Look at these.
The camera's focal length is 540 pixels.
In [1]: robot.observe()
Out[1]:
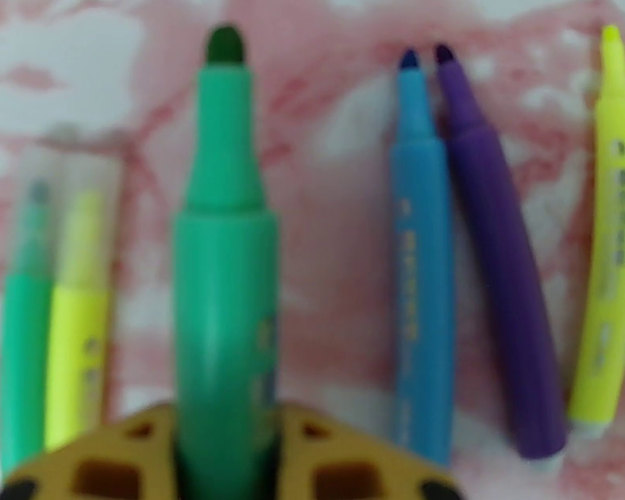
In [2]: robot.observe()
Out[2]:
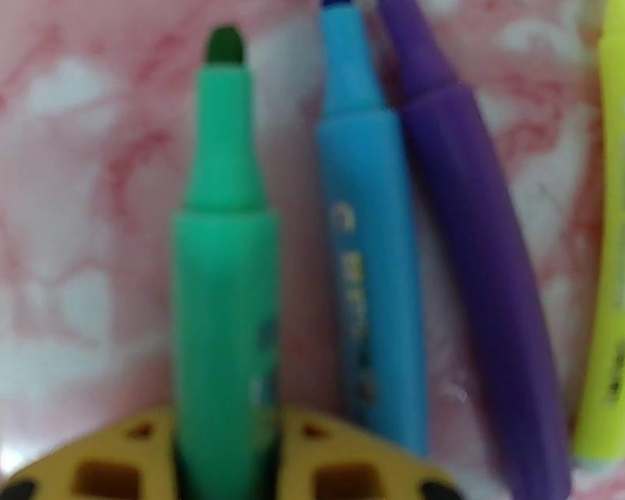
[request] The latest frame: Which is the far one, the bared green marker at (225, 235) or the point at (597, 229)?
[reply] That's the point at (597, 229).
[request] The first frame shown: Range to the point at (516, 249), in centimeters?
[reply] 12.7 centimeters.
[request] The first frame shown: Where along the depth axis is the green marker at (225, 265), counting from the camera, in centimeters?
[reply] 6.7 centimeters or so.
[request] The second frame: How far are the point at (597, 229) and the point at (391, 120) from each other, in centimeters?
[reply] I'd say 5.9 centimeters.
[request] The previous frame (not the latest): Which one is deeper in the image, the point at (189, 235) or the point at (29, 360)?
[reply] The point at (29, 360) is further away.
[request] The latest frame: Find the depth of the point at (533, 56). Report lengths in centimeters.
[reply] Maybe 10.0 centimeters.
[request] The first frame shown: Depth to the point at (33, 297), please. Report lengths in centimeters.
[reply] Looks like 12.7 centimeters.
